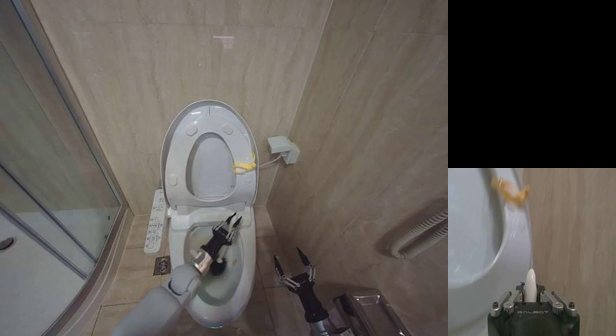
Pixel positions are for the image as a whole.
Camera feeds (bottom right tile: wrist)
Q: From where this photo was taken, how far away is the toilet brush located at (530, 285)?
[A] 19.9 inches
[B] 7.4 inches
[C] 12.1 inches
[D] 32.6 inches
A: B
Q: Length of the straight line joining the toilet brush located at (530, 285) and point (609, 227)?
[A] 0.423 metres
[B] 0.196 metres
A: A
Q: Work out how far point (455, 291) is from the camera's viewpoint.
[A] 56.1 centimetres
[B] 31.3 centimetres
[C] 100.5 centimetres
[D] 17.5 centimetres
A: D
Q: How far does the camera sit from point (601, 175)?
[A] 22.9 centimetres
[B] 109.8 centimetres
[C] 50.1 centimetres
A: C
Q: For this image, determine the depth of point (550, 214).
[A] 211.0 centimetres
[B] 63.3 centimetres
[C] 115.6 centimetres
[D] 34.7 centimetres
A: B
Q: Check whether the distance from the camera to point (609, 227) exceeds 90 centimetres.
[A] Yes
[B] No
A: B
